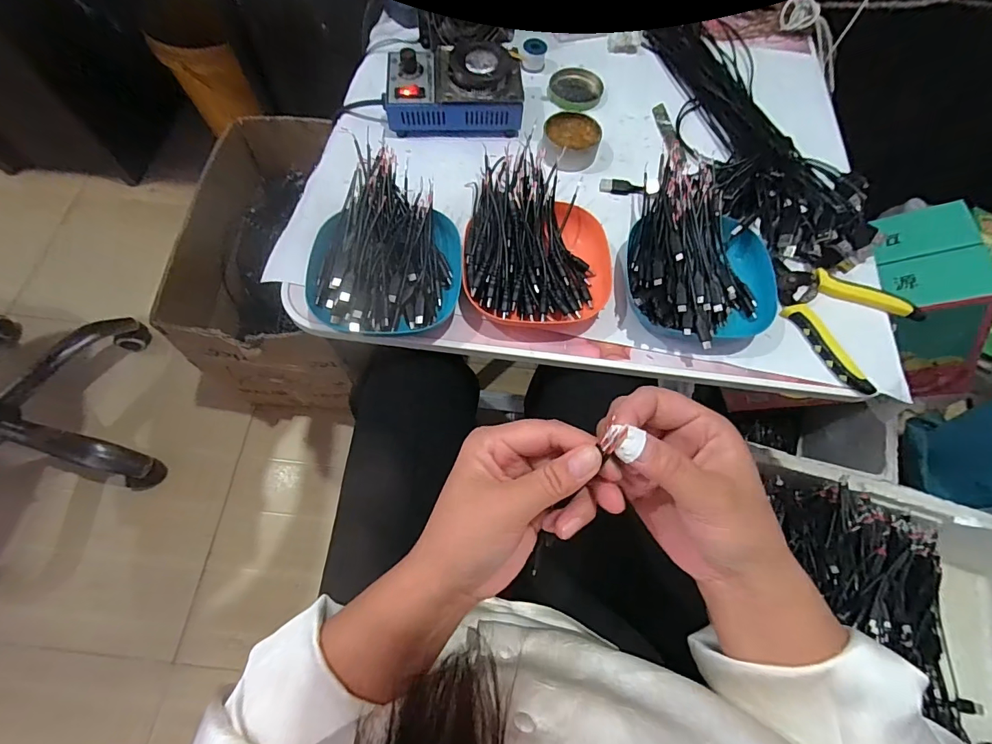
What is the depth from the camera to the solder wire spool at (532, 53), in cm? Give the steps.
Edges: (533, 37), (533, 72)
Actual size across the view ≈ 4.4 cm
Apparent size = 72 − 37 = 35 px
Focal length ≈ 450 px
Depth = focal length × actual size ÷ apparent size = 450 × 4.4 ÷ 35 = 56.6 cm
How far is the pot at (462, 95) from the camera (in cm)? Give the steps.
Edges: (383, 94), (523, 94)
Actual size across the view ≈ 15.9 cm
Apparent size = 523 − 383 = 140 px
Depth = focal length × actual size ÷ apparent size = 450 × 15.9 ÷ 140 = 51.1 cm
